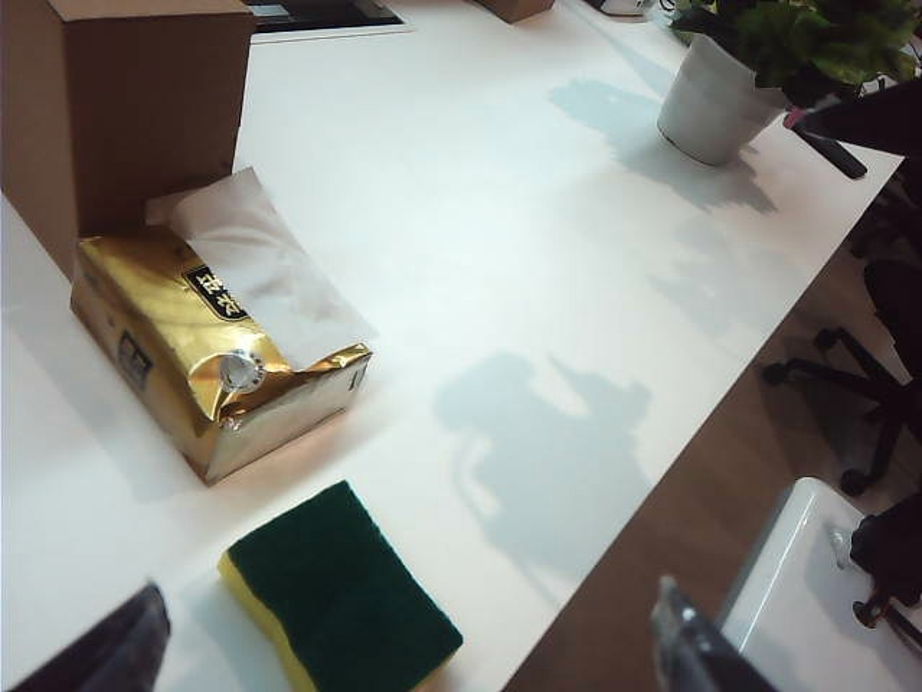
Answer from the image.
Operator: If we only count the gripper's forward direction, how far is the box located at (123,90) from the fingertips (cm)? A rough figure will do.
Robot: 26 cm
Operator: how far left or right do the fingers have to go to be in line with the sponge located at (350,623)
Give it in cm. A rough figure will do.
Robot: 5 cm left
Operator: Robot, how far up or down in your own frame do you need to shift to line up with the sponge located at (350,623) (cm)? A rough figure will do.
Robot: 18 cm down
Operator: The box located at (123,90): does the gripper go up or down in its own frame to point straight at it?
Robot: up
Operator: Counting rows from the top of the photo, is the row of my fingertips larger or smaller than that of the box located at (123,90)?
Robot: larger
